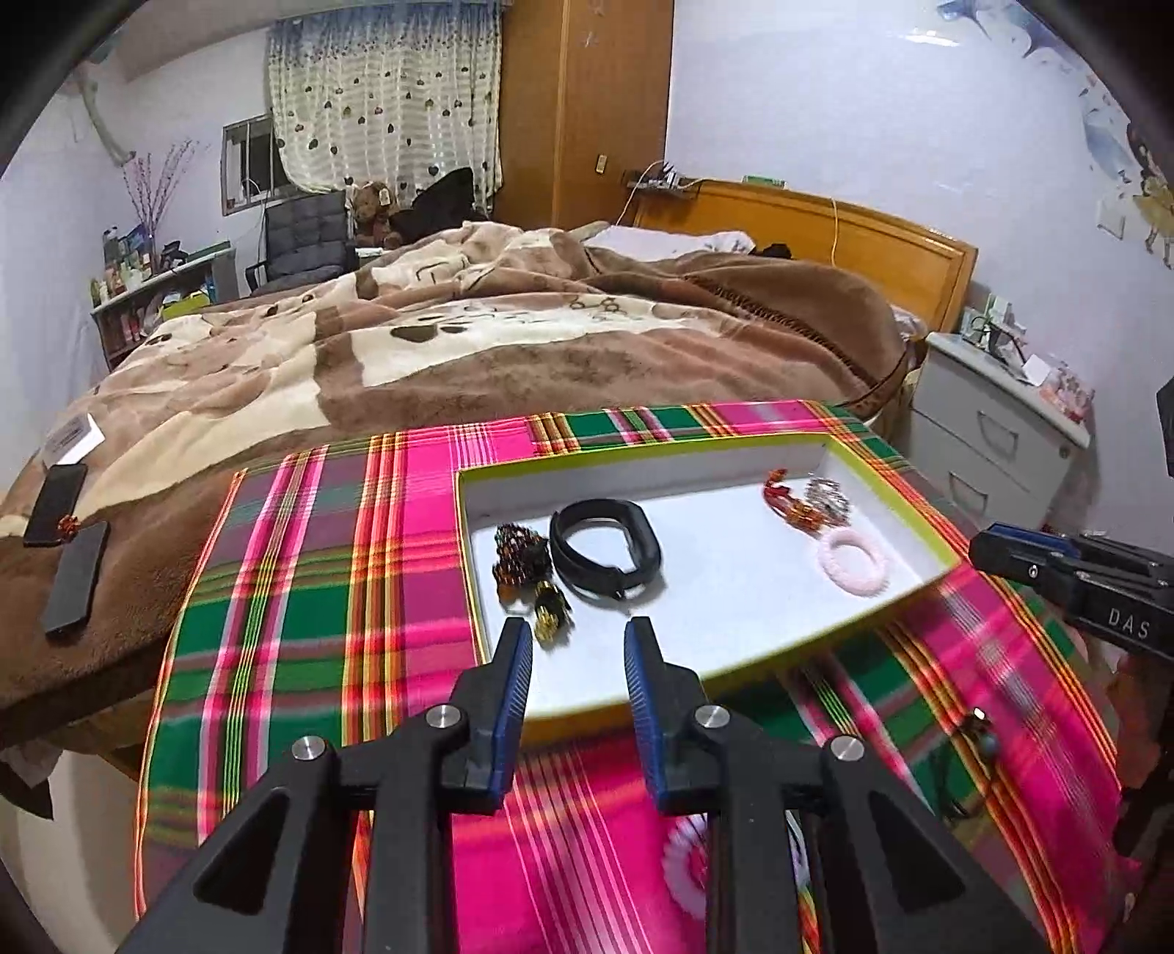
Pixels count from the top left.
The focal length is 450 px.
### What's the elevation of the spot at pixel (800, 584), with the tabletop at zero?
0mm

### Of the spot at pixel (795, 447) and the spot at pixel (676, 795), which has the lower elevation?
the spot at pixel (795, 447)

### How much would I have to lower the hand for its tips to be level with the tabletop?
66mm

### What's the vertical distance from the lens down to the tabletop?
177mm

